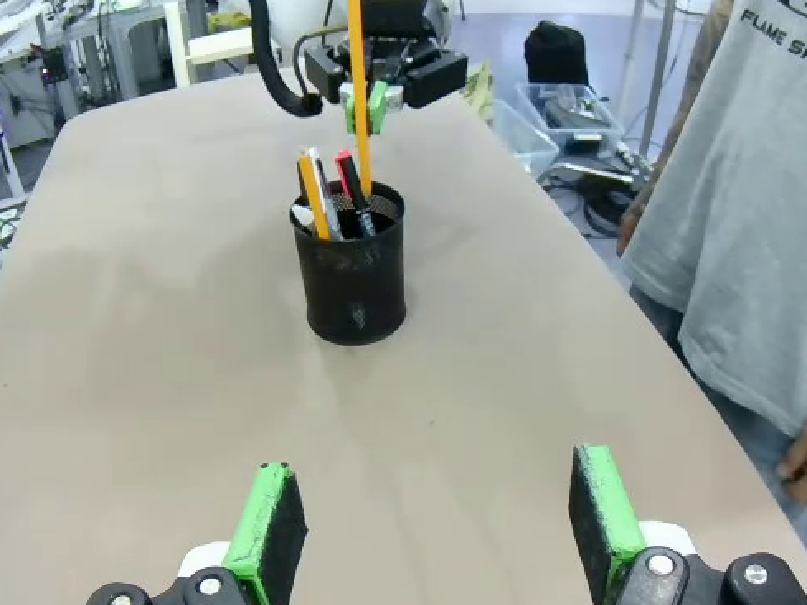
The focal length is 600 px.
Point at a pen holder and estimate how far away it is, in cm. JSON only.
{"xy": [353, 276], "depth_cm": 40.5}
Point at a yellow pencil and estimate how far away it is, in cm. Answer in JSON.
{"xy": [362, 116], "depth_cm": 37.9}
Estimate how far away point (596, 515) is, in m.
0.113
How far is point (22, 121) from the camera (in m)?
2.460
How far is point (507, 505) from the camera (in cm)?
35.7
